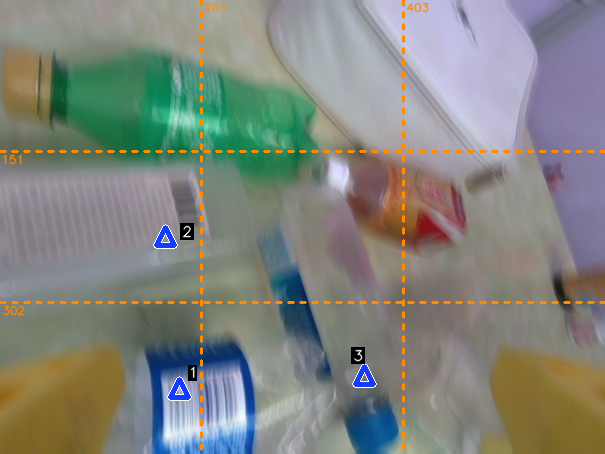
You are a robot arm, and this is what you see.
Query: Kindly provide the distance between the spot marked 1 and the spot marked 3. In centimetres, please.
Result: about 10.3 cm
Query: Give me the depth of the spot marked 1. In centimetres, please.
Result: about 14.6 cm
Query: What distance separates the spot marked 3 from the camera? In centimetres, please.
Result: about 20.4 cm
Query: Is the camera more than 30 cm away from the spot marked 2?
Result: no
